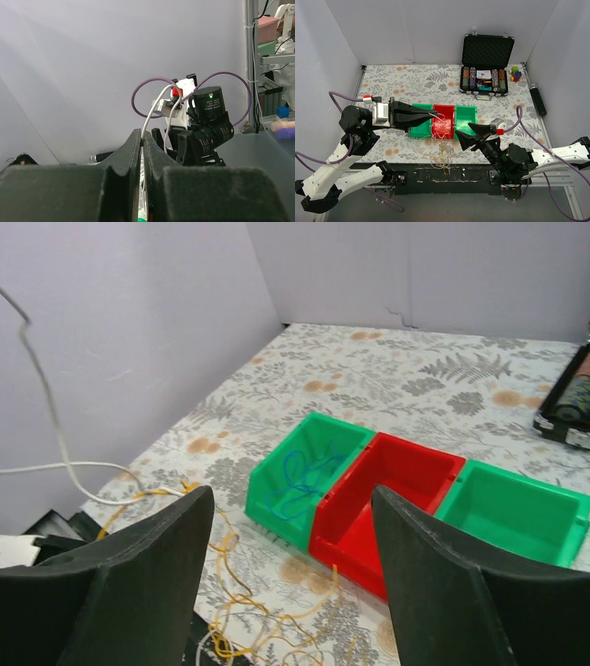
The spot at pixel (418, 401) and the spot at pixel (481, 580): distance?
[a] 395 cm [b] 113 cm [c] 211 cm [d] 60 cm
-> d
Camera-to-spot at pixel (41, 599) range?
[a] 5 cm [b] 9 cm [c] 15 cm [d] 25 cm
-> a
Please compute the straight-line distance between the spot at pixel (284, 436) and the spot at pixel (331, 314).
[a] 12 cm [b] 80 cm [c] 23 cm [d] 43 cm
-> d
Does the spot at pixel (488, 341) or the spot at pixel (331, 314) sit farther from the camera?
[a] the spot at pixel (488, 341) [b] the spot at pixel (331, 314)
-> b
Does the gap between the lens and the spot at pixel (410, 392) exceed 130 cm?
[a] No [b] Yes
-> a
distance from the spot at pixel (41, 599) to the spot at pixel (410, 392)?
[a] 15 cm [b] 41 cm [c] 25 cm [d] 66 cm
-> d
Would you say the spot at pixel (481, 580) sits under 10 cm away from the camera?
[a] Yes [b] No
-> a
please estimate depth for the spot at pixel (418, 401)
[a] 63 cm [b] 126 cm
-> a
